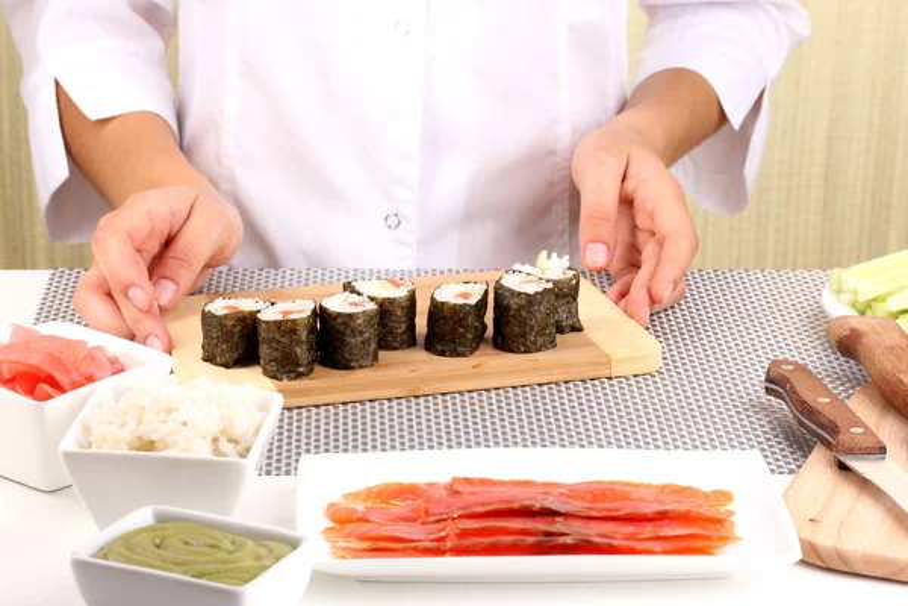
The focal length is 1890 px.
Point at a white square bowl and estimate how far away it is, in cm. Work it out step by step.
Location: (159, 470)
Opposite edges: (68, 473), (261, 461)
Apparent size = √((261 − 68)² + (473 − 461)²) = 193 px
Actual size ≈ 8.1 cm
Distance = focal length × actual size / apparent size = 1890 × 8.1 / 193 = 79.3 cm
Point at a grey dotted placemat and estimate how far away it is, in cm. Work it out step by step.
Location: (586, 409)
Opposite edges: (35, 318), (864, 379)
Apparent size = √((864 − 35)² + (379 − 318)²) = 831 px
Actual size ≈ 43.0 cm
Distance = focal length × actual size / apparent size = 1890 × 43.0 / 831 = 97.8 cm
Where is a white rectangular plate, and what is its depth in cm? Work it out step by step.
Location: (556, 467)
Opposite edges: (297, 508), (787, 517)
Apparent size = √((787 − 297)² + (517 − 508)²) = 490 px
Actual size ≈ 22.0 cm
Distance = focal length × actual size / apparent size = 1890 × 22.0 / 490 = 84.9 cm
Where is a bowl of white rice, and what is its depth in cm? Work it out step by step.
Location: (168, 446)
Opposite edges: (65, 467), (276, 424)
Apparent size = √((276 − 65)² + (467 − 424)²) = 215 px
Actual size ≈ 9.1 cm
Distance = focal length × actual size / apparent size = 1890 × 9.1 / 215 = 80.0 cm
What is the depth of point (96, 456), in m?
0.794
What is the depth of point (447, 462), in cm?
86.7
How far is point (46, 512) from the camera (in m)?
0.852
